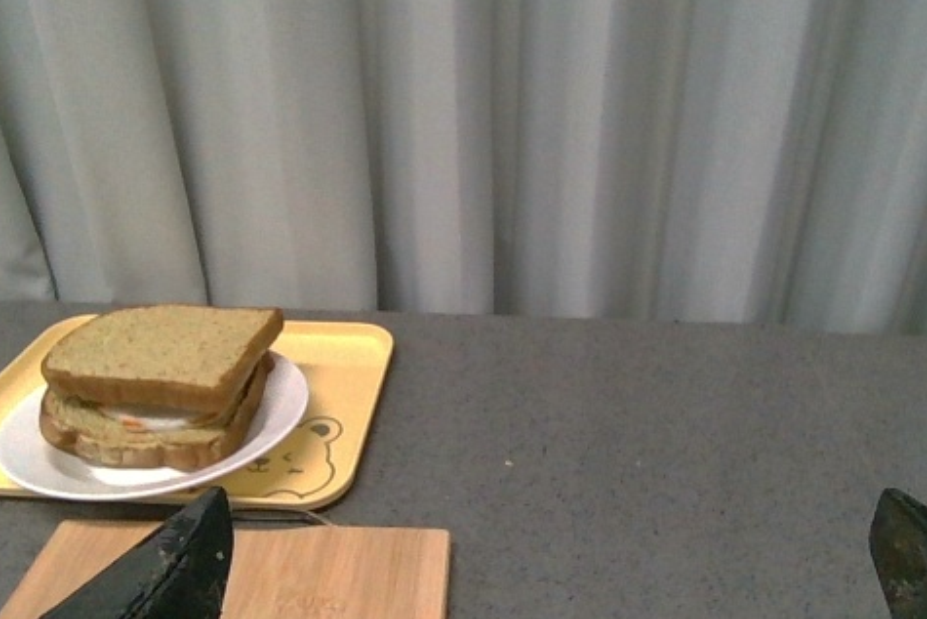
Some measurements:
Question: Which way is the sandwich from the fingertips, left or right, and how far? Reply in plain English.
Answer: Just about 208 millimeters left.

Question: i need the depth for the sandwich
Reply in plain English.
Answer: I'd estimate 487 millimeters.

